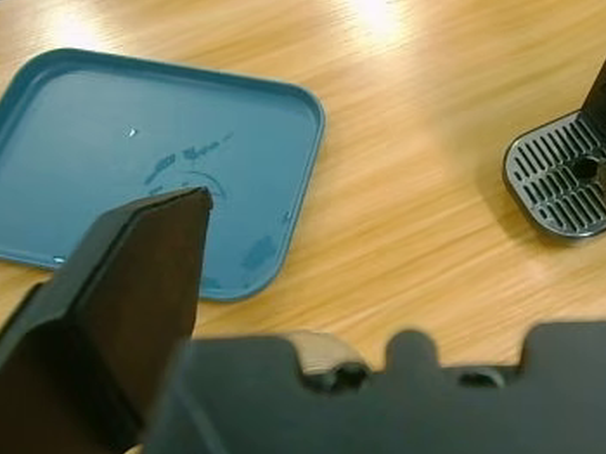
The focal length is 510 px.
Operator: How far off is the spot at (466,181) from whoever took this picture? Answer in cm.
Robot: I'd say 34.9 cm.
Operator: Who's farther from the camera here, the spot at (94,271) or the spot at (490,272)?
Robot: I'd go with the spot at (490,272).
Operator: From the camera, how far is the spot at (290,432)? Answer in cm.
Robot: 5.0 cm from the camera.
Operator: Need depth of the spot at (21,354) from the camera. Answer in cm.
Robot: The spot at (21,354) sits about 7.6 cm away.
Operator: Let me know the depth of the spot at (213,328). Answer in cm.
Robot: Its depth is about 33.6 cm.
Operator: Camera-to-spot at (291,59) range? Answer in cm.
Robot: Its depth is about 41.7 cm.
